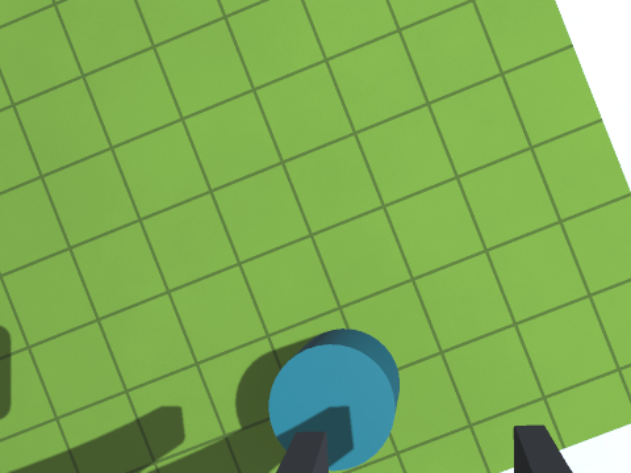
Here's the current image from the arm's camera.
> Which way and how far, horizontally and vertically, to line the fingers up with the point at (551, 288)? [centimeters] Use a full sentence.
The end effector points straight at the point at (551, 288) after shifting 4.7 cm right and 0.8 cm up.
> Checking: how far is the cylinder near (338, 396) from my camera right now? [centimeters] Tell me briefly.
The cylinder near (338, 396) is at a depth of 22.0 cm.
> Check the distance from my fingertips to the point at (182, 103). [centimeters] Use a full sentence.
From the end effector fingertips to the point at (182, 103) it is 16.6 cm.
